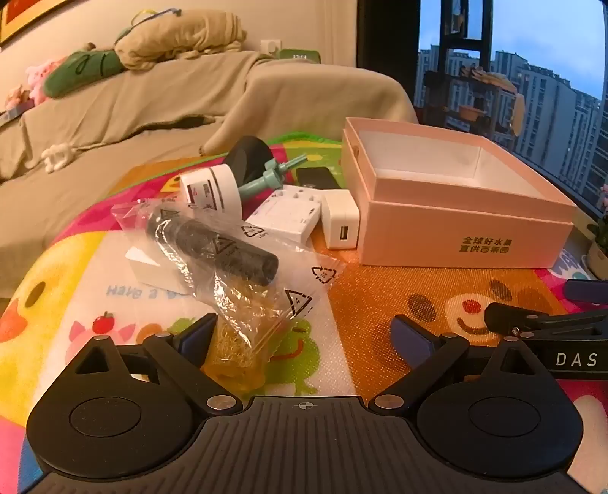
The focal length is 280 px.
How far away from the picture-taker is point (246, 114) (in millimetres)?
399

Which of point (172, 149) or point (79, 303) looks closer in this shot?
point (79, 303)

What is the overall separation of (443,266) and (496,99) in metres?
2.096

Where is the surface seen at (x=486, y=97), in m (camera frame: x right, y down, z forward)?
(1.558, -1.303, 1.802)

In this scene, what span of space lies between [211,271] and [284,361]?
0.195ft

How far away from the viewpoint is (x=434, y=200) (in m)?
0.166

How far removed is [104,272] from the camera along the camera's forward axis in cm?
18.5

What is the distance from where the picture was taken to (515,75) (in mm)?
1556

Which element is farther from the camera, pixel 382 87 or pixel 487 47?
pixel 487 47

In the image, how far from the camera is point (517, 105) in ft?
4.825

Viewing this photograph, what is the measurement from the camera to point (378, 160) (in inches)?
13.41

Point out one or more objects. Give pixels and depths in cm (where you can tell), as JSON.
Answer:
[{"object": "white round jar", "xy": [213, 187], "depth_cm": 20.1}, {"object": "clear plastic bag", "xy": [216, 247]}, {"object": "beige covered sofa", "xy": [151, 99], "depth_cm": 81.5}, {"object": "white power adapter", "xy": [285, 214], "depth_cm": 22.3}, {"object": "white charger cube", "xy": [339, 224], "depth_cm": 20.0}, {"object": "open pink box", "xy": [448, 224], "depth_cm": 17.3}]

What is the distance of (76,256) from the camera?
19.8 cm

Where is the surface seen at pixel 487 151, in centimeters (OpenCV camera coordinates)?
(24.2, -13.0, 30.3)

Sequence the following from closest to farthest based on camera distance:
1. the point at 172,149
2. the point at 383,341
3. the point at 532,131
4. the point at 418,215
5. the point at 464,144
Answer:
the point at 383,341
the point at 418,215
the point at 464,144
the point at 172,149
the point at 532,131

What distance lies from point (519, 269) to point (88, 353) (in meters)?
0.290

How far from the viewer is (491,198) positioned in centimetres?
16.1

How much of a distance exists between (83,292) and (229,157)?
202mm
